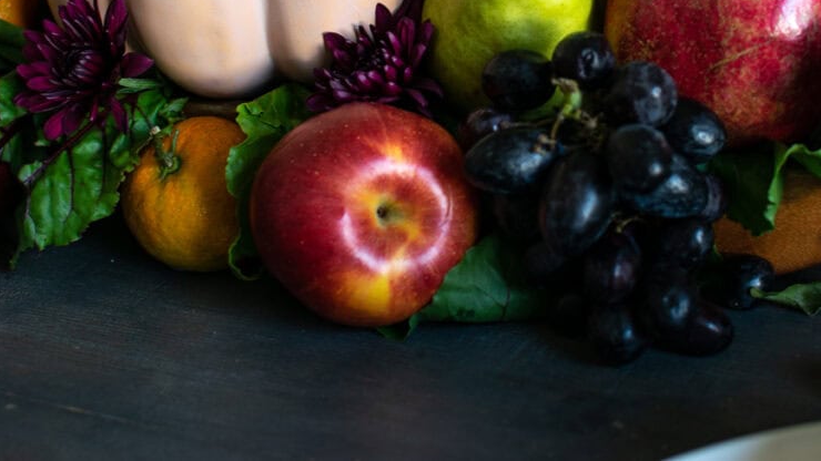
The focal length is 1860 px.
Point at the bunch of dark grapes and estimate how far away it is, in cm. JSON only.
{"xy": [608, 195], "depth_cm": 58.1}
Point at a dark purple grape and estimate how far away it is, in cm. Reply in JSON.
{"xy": [576, 204], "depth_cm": 57.5}
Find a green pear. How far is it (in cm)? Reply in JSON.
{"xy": [504, 4], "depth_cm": 64.4}
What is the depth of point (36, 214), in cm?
66.8
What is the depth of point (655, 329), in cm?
59.1
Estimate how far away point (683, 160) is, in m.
0.591
